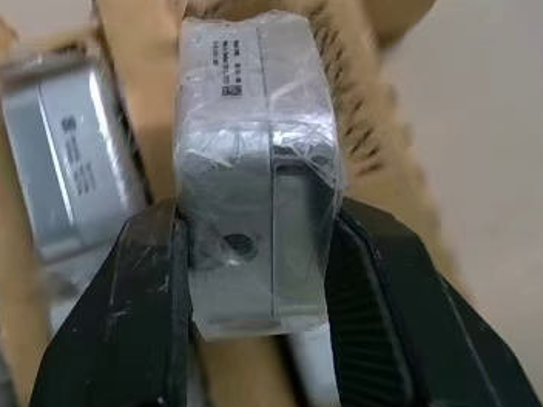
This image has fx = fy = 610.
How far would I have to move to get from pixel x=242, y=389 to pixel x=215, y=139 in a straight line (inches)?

2.7 inches

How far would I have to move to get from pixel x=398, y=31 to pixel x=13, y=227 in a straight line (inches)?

4.7 inches

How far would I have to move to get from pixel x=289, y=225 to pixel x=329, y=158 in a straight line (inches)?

0.5 inches

